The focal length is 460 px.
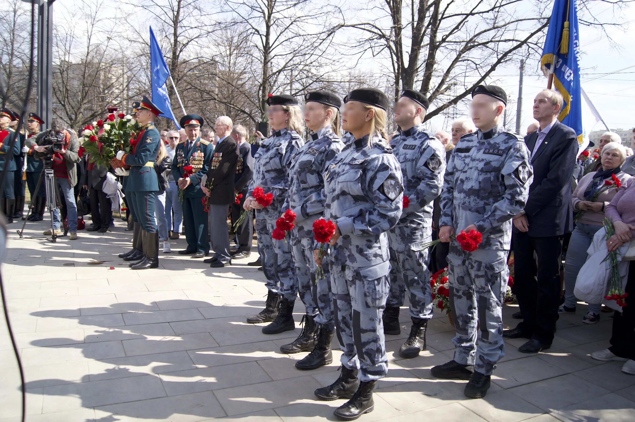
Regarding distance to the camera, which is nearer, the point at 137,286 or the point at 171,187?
the point at 137,286

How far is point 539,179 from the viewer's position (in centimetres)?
422

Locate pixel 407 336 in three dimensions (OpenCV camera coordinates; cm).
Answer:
(87, 122, 446)

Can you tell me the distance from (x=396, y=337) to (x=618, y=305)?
1.96 meters

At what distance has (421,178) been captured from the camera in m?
4.05

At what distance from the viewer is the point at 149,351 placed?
388 cm

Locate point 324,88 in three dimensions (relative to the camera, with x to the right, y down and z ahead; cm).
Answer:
(21, -379, 1415)

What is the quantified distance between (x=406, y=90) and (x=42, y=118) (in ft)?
32.6

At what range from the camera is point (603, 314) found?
5.50m

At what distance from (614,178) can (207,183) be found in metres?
5.23

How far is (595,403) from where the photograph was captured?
326cm

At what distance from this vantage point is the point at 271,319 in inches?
189

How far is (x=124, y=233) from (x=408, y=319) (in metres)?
6.83

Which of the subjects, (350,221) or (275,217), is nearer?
(350,221)

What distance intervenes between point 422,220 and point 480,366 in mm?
1307

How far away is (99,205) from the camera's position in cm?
987

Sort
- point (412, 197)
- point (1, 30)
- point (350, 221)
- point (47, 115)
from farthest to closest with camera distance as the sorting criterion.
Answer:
point (47, 115), point (412, 197), point (350, 221), point (1, 30)

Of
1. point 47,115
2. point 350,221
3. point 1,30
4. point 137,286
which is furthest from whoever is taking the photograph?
point 47,115

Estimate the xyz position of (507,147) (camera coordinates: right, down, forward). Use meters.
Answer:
(1.37, -0.46, 3.33)

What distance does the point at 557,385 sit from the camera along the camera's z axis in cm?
350

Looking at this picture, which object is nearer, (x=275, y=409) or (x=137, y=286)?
(x=275, y=409)

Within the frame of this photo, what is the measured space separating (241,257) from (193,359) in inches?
159

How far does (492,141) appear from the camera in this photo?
3422 millimetres
